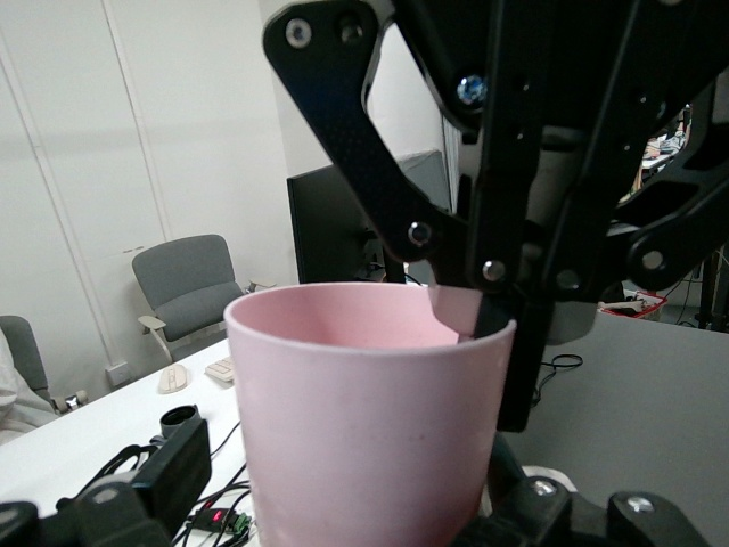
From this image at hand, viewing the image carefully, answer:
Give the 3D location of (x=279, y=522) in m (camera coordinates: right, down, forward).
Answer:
(-0.021, 0.058, 0.104)

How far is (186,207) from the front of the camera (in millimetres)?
2244

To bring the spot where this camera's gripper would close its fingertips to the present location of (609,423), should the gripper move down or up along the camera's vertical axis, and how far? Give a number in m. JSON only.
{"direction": "down", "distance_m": 0.185}

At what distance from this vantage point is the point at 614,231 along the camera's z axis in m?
0.120

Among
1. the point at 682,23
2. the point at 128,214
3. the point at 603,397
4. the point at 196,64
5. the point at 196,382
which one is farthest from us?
the point at 196,64

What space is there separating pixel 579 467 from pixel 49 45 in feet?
7.491

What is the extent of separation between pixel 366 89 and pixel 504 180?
0.122 feet

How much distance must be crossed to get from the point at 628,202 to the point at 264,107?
263.8 cm

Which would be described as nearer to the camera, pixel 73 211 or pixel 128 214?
pixel 73 211

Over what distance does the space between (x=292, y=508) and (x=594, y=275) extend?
9.6 cm

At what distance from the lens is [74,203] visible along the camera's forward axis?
1889mm

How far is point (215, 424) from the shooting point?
2.912ft

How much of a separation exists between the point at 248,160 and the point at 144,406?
177.3 cm

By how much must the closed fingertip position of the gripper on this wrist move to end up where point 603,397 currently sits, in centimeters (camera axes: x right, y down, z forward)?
(44.7, 15.8, 64.9)

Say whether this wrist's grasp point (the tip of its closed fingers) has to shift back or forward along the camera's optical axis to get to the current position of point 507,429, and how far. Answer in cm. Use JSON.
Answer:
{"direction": "back", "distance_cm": 3.7}

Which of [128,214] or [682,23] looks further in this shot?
[128,214]

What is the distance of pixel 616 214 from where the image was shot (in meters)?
0.132

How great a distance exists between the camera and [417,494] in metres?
0.095

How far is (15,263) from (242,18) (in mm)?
1623

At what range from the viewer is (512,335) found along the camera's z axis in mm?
101

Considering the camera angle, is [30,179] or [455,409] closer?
[455,409]

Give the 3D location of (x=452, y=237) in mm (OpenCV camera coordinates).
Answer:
(21, -10, 109)

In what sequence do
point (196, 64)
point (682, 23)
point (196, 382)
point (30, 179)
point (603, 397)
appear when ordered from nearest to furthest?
point (682, 23), point (603, 397), point (196, 382), point (30, 179), point (196, 64)

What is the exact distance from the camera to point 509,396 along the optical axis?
122 mm

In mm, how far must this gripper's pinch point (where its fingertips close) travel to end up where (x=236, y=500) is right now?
614

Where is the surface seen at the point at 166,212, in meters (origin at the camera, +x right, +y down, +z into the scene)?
(-0.996, -0.326, 2.176)

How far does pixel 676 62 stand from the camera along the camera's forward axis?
9.3 cm
